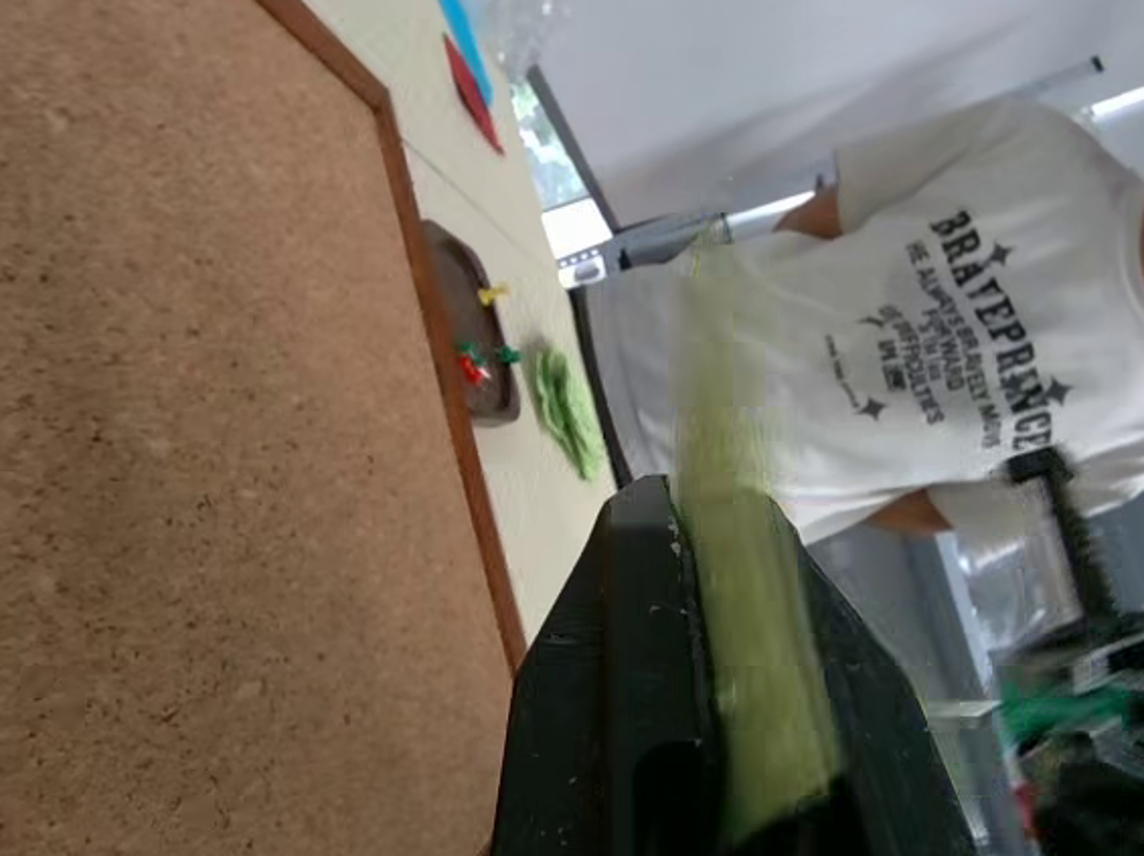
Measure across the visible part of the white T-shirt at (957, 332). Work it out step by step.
Real size ≈ 38.8 cm
Edge pixels: (768, 390), (1142, 276)
Size in the image = √((1142 − 768)² + (390 − 276)²) = 391 px
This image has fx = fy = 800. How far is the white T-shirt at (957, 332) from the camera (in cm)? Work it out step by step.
Depth = focal length × real size / size in the image = 800 × 38.8 / 391 = 79.4 cm
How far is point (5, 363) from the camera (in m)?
0.125
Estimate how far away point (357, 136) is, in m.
0.294
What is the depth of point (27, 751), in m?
0.112
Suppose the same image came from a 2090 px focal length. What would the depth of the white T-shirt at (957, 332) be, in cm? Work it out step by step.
Depth = focal length × real size / size in the image = 2090 × 38.8 / 391 = 207.4 cm
